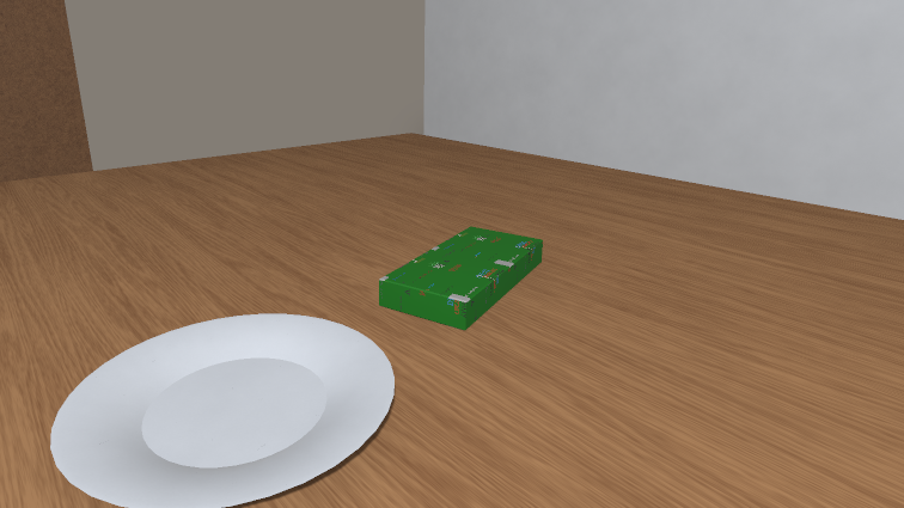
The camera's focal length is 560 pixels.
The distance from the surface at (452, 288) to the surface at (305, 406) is 12.9cm.
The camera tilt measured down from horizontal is 21°.
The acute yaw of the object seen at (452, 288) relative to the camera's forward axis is 28°.
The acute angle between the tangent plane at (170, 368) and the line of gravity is 63°.
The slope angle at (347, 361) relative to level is 14°.
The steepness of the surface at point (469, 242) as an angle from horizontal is 0°.
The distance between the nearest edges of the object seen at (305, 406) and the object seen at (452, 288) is 5.5cm.
